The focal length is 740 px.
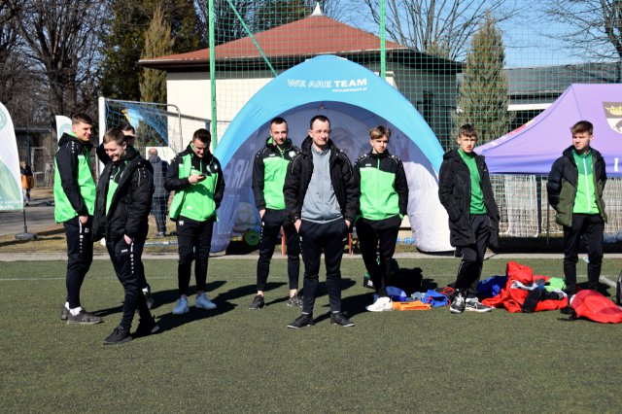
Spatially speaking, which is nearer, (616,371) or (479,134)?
(616,371)

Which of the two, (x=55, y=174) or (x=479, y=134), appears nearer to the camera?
(x=55, y=174)

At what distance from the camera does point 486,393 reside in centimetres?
459

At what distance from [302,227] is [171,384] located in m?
2.04

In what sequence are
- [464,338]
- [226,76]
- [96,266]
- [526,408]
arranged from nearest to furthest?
[526,408] < [464,338] < [96,266] < [226,76]

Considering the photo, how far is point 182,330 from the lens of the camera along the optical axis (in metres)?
6.43

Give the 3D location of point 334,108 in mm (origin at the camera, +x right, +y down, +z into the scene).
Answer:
(387, -1602, 11945)

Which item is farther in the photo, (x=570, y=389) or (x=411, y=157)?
(x=411, y=157)

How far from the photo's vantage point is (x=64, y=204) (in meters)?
6.80

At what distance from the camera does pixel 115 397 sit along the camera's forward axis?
460 centimetres

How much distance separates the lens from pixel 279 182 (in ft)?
25.1

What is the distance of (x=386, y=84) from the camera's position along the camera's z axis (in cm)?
1020

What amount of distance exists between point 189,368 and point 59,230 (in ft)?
37.1

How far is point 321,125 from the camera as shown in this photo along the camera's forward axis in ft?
20.5

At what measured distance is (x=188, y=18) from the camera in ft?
118

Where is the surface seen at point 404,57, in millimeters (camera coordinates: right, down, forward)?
(1759, -2799, 13797)

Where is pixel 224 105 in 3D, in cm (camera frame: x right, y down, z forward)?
(-213, -251, 1820)

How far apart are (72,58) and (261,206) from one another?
2996cm

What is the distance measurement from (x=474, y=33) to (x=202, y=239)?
10387 millimetres

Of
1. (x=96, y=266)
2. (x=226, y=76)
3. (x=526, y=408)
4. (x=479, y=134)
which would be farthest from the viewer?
(x=226, y=76)

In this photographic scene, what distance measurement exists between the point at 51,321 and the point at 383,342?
10.3 ft

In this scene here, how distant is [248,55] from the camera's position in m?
15.7

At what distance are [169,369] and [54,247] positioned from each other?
8338 mm
